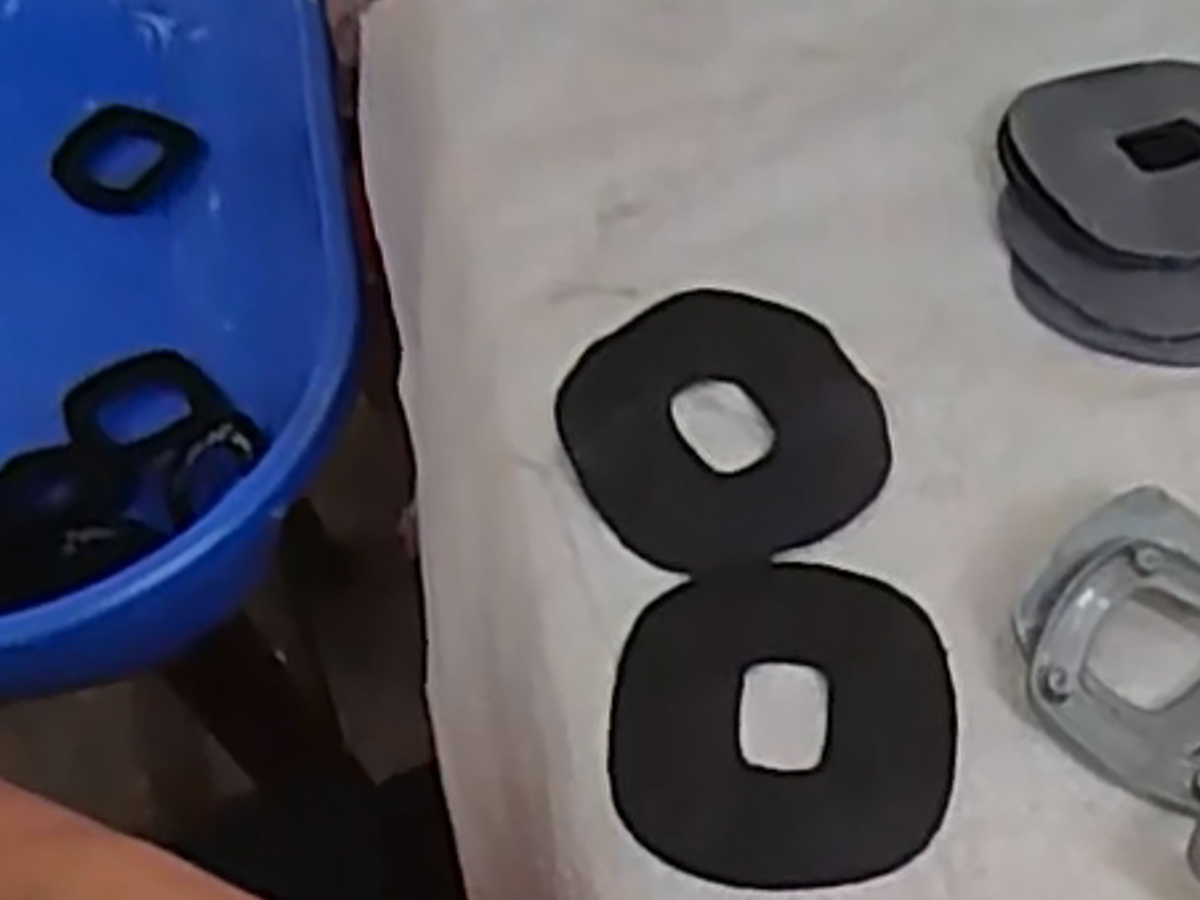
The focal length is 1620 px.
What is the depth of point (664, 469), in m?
0.41
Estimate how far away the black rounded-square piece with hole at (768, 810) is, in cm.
37.0
